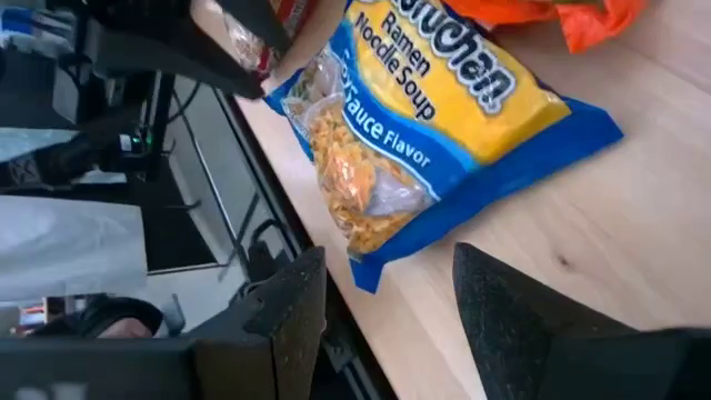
### Where is the packet at (433, 123) left-right relative to the gripper fingers, and how far (centimetres)? A rough figure will do. Positive means left.
-2

### Tell me whether the jaws would still fall short of the packet at (433, 123) once pushed 12cm along their axis. True or false?
false

### To point directly at the packet at (433, 123), which way does the arm need to shift in the wrist camera view, upward or downward?
up

